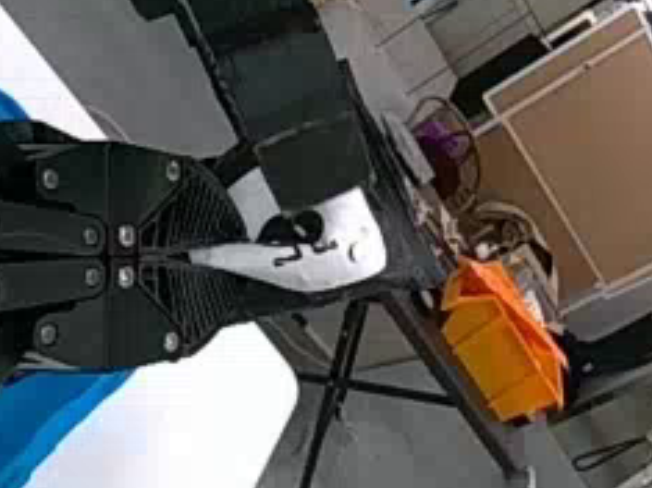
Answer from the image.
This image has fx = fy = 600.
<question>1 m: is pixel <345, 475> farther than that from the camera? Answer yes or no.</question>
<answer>yes</answer>
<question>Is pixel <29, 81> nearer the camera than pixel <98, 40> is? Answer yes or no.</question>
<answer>yes</answer>
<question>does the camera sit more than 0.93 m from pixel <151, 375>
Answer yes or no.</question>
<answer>no</answer>
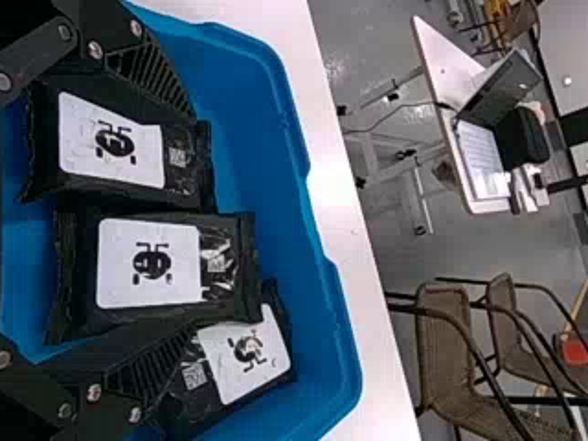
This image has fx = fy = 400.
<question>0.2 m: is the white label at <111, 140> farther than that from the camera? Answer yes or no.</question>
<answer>yes</answer>
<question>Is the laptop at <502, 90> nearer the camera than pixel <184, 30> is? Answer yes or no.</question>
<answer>no</answer>
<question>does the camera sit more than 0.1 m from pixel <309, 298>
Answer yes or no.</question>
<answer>yes</answer>
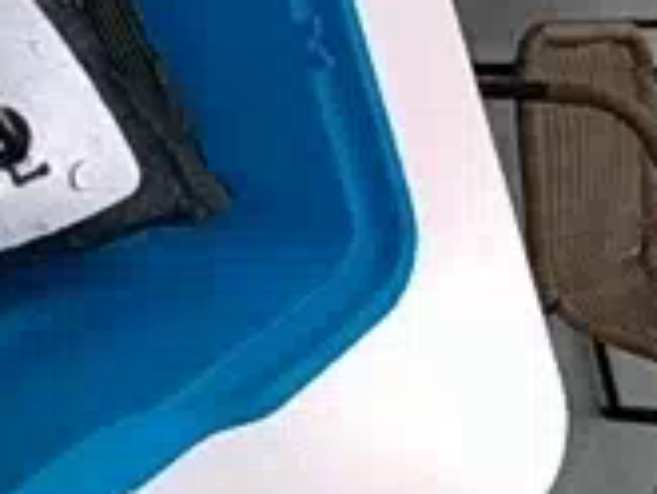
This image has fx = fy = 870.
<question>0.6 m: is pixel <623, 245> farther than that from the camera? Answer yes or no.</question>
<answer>yes</answer>
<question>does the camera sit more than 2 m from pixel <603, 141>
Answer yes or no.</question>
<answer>no</answer>
